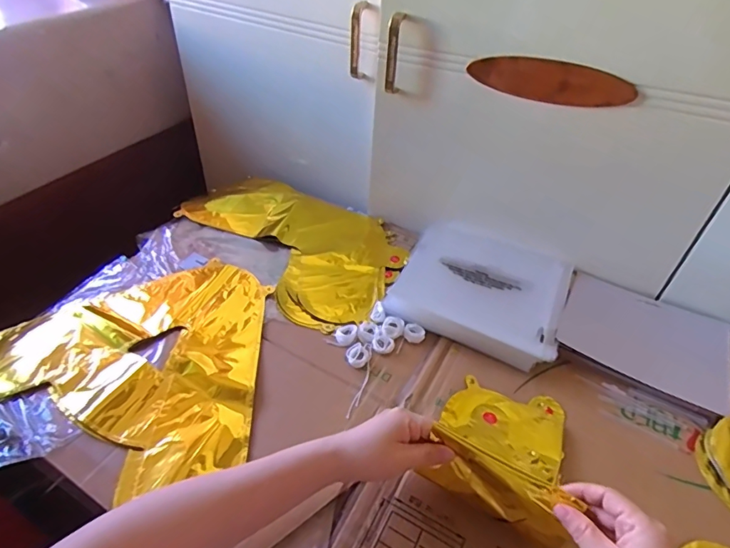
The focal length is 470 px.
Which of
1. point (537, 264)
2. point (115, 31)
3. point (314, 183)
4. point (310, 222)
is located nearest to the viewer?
point (537, 264)

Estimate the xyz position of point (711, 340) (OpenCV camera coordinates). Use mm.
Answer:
(453, 87, 652)

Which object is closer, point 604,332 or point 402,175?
point 604,332

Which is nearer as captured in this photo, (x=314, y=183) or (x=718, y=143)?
(x=718, y=143)

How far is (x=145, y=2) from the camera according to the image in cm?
100.6

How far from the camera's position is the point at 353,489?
19.01 inches

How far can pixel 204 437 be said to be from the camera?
505 millimetres

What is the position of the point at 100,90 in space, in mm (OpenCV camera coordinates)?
(-601, -415, 1031)

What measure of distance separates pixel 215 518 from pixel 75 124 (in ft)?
3.260

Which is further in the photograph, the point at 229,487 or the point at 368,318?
the point at 368,318

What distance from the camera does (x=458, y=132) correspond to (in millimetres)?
713

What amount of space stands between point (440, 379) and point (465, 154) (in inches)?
13.59

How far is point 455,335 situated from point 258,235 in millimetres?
357

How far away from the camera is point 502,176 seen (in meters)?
0.718

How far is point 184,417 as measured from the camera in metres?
0.520

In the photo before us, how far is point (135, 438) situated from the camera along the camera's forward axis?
1.638 ft

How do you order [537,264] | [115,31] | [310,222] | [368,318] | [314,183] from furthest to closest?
[314,183], [115,31], [310,222], [537,264], [368,318]

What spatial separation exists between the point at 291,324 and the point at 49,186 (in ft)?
2.263

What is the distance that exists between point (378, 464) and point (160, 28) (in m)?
1.122

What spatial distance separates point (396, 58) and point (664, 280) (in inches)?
18.89

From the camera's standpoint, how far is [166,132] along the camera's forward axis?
1.121 metres

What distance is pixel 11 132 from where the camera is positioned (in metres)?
0.852

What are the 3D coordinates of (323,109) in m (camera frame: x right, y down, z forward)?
(-0.106, -0.408, 1.169)
